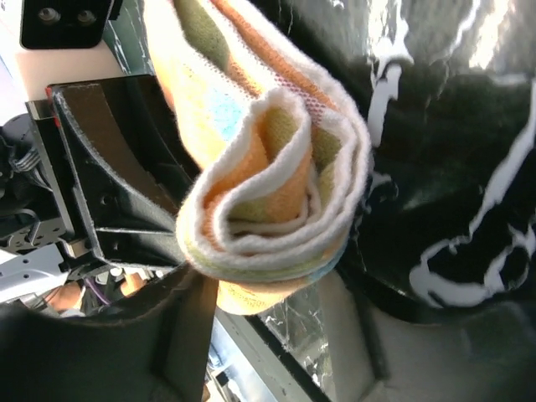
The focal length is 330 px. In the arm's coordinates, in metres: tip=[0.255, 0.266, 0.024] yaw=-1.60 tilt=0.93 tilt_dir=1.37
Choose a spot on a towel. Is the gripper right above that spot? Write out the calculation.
Towel: at (274, 133)
Spot straight below the gripper: (300, 228)
Error right in the image ~ 0.013 m (as if seen from straight overhead; perspective puts the point's pixel left of the landing spot)
Error up in the image ~ 0.066 m
Image right, in the arm's axes = (cos(yaw), sin(yaw)) = (cos(-1.60), sin(-1.60)) = (-0.029, -1.000)
Image up, in the arm's axes = (-sin(yaw), cos(yaw)) = (1.000, -0.029)
Move = error right * image right + error up * image up = 0.013 * (-0.029, -1.000) + 0.066 * (1.000, -0.029) = (0.066, -0.015) m
Target = tip + move = (0.255, 0.266) + (0.066, -0.015) = (0.321, 0.251) m
Length of the move = sqrt(0.066**2 + (-0.015)**2) = 0.068 m
Lined up (within 0.02 m)? 0.068 >= 0.02, so no
